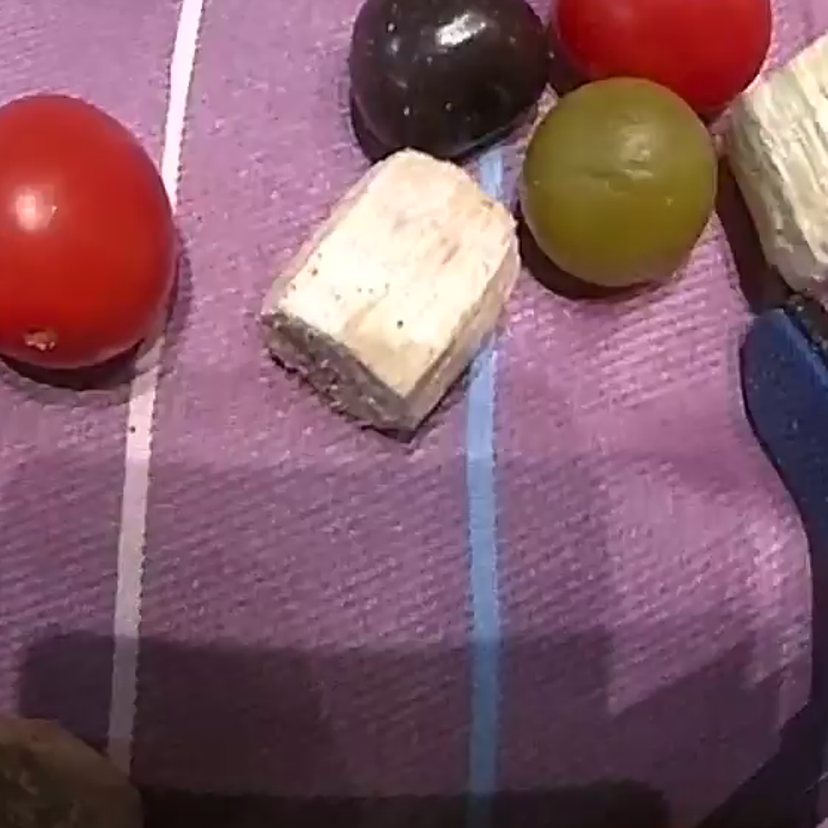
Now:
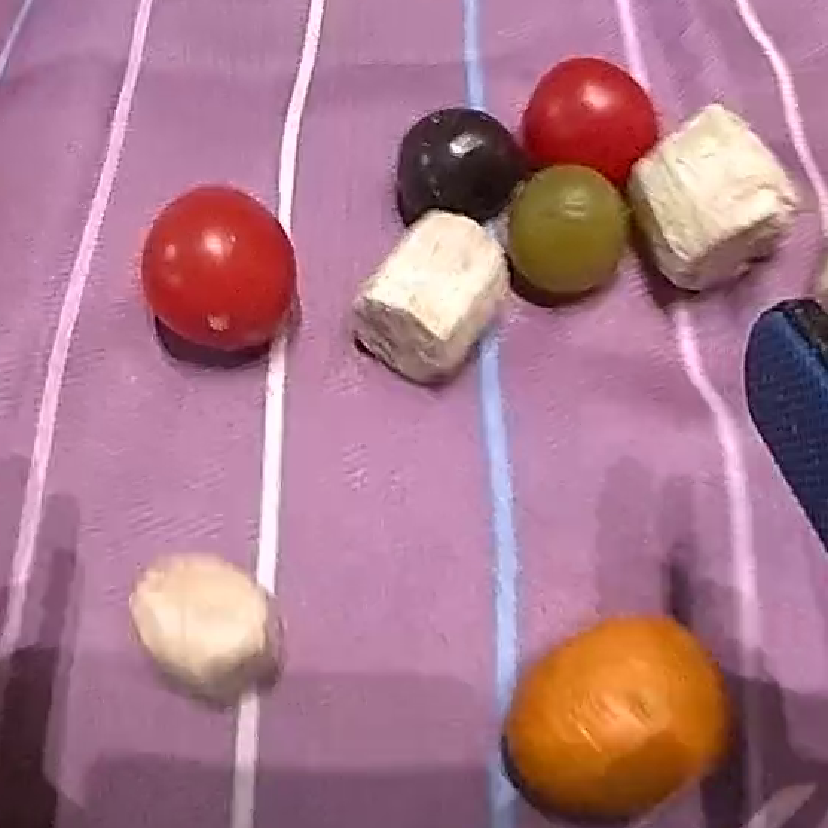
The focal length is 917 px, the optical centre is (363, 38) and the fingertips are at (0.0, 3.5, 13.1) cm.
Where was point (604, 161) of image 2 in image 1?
[686, 74]
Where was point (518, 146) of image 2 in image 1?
[544, 33]
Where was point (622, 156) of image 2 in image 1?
[716, 69]
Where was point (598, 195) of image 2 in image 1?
[676, 138]
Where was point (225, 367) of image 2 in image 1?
[62, 390]
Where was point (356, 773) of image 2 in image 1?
out of view
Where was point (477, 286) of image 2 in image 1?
[468, 293]
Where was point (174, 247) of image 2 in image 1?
out of view
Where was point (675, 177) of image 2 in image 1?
[817, 122]
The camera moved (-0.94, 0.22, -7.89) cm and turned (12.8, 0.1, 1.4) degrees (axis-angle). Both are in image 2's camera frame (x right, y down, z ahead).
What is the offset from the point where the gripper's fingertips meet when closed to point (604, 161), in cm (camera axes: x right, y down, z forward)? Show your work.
Same point in image 1: (686, 74)
Lens distortion: small
Without the rotation = (686, 74) rotated by (-12.8, -0.1, -1.4) degrees = (698, 276)
Parallax in y = 276 − 161 = 115 px
Pixels from centre = 276 − 38 = 238 px
Depth = (focal length × move down − pixels from centre × move ahead) / parallax = (917 × 0.22 − 238 × (-7.89)) / 115 = (201.74 − (-1877.82)) / 115 = 2079.56 / 115 = 18.1 cm
Right of the camera ≈ 4.9 cm
Down from the camera ≈ 2.5 cm
Offset = (right, down, depth) − fingertips = (4.9, 2.5, 18.1) − (0.0, 3.5, 13.1) = (4.9, -1.0, 5.0) cm
Between the fingers? no
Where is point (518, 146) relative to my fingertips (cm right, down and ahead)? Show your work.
Same point in image 1: (544, 33)
Lens distortion: small
Without the rotation = (544, 33) rotated by (-12.8, -0.1, -1.4) degrees = (549, 236)
Parallax in y = 236 − 146 = 90 px
Pixels from centre = 236 − 38 = 198 px
Depth = (focal length × move down − pixels from centre × move ahead) / parallax = (917 × 0.22 − 198 × (-7.89)) / 90 = (201.74 − (-1562.22)) / 90 = 1763.96 / 90 = 19.6 cm
Right of the camera = (x − centre x) × depth / focal length = (518 − 363) × 19.6 / 917 = 3.3 cm
Down from the camera = (y − centre y) × depth / focal length = (146 − 38) × 19.6 / 917 = 2.3 cm
Offset = (right, down, depth) − fingertips = (3.3, 2.3, 19.6) − (0.0, 3.5, 13.1) = (3.3, -1.2, 6.5) cm
Between the fingers? no
